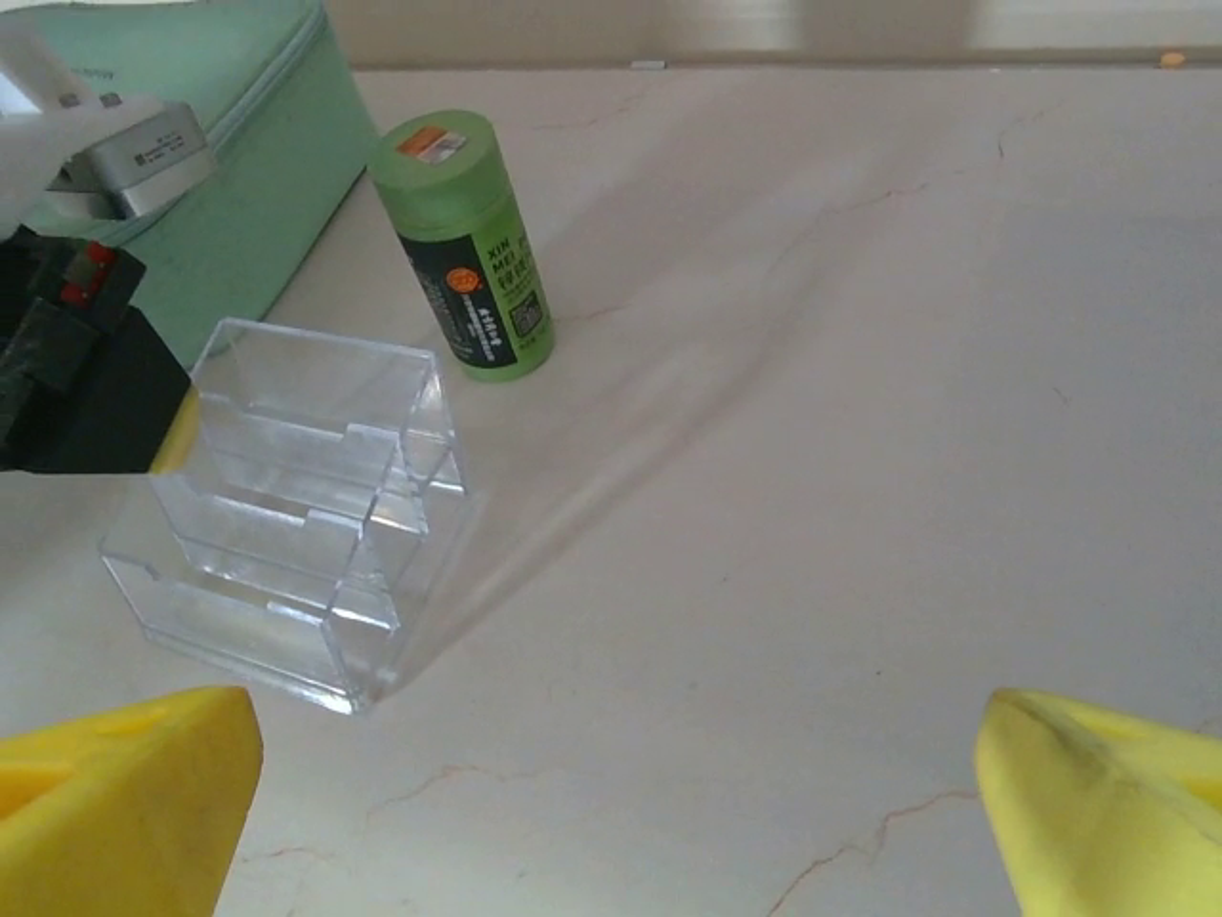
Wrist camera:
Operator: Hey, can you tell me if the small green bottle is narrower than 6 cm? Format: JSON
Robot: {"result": true}
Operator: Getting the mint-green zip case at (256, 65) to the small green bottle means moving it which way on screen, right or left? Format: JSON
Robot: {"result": "right"}
